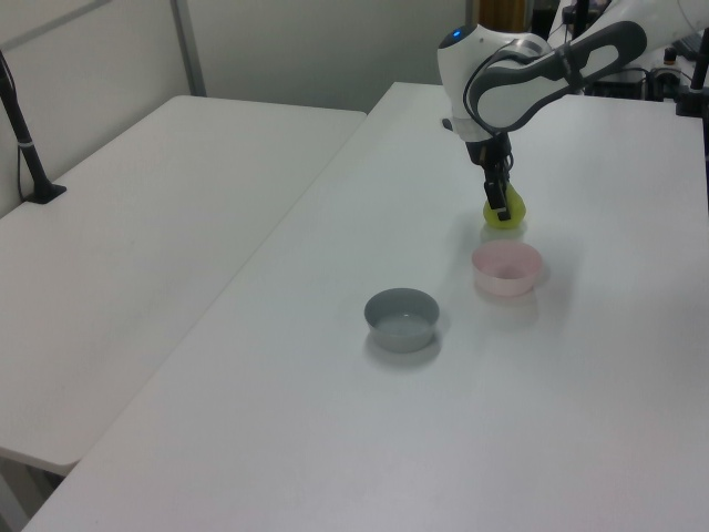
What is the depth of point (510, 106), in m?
0.989
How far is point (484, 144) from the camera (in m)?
1.188
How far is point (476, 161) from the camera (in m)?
1.196
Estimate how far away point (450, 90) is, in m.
1.114
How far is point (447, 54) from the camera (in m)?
1.075
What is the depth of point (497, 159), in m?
1.181
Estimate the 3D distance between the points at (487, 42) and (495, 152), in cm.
19.4
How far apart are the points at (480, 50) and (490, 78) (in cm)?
9.9
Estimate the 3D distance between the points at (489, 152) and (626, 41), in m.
0.322
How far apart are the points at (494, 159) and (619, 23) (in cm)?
33.5
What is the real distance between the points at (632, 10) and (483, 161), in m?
0.363
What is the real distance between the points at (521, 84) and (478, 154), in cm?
22.4
